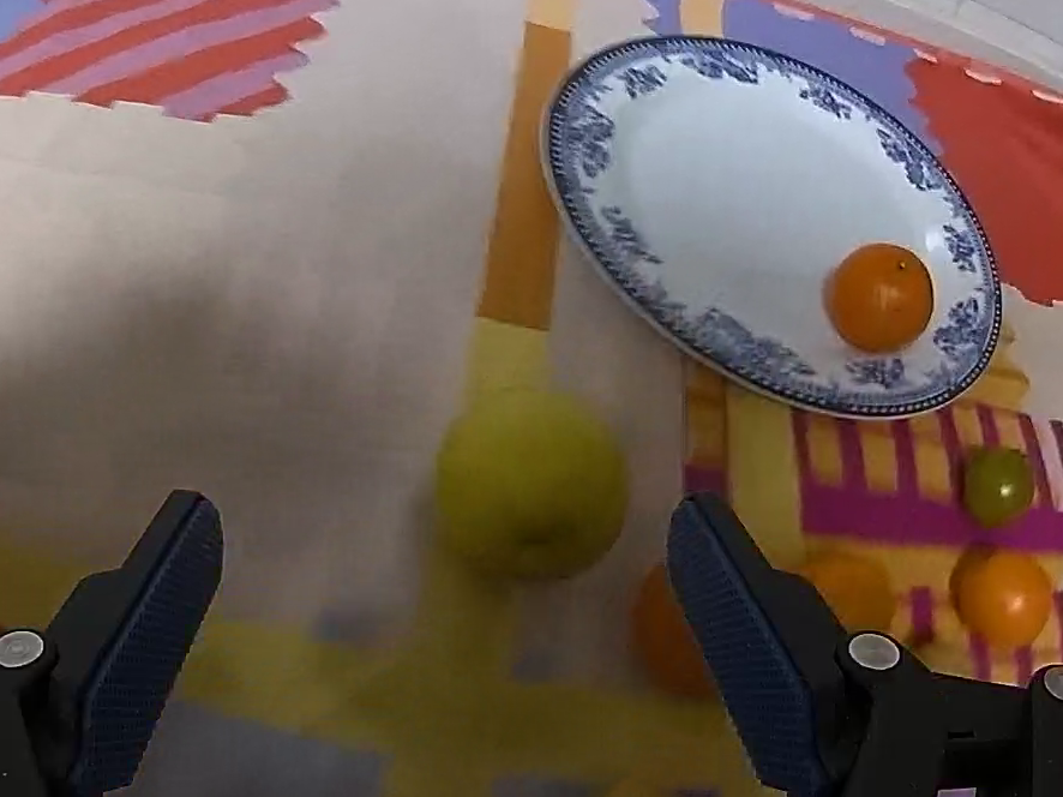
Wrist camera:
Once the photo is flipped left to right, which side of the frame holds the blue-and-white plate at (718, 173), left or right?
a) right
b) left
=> b
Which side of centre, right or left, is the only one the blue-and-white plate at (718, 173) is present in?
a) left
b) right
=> b
